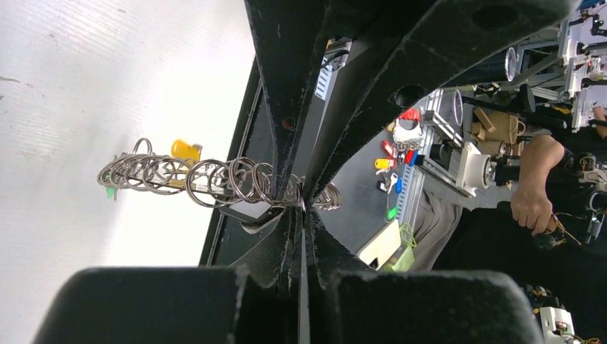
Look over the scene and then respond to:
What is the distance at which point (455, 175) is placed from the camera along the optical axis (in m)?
1.01

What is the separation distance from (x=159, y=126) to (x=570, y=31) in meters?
3.57

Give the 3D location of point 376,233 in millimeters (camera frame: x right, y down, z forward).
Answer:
(162, 137, 728)

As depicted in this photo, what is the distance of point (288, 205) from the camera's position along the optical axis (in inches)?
5.64

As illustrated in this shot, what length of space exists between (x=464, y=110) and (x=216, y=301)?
3.86 m

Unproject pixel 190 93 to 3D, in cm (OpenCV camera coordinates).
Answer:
(-14.7, -10.1, 38.7)

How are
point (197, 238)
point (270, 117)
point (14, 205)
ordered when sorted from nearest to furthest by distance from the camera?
point (270, 117) < point (14, 205) < point (197, 238)

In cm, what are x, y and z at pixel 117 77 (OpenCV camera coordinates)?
(-20.5, -10.4, 33.0)

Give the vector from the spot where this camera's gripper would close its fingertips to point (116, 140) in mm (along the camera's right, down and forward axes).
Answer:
(-207, -56, 186)

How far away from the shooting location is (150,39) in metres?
0.35

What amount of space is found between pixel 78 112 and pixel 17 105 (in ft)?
0.15

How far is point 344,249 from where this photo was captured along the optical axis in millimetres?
92

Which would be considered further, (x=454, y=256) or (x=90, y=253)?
(x=454, y=256)

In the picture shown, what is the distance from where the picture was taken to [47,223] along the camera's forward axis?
30.1 cm

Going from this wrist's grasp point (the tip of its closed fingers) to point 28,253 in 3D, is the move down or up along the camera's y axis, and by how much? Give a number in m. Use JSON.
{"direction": "down", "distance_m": 0.057}

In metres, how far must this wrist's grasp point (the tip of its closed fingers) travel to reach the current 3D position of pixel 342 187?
0.48

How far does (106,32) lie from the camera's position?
0.32m

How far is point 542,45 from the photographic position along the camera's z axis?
3.17m

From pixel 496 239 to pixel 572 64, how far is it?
298.8 cm

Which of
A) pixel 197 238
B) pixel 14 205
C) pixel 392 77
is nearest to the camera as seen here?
pixel 392 77

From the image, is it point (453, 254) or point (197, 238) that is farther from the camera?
point (453, 254)

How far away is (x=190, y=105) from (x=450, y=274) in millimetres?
403

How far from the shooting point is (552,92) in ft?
10.44

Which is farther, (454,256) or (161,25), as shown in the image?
(454,256)

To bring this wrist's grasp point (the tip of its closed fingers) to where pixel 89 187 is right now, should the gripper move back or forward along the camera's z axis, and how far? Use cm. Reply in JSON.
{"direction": "forward", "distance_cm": 17.3}

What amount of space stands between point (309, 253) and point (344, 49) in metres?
0.53

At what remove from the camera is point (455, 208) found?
1.08 m
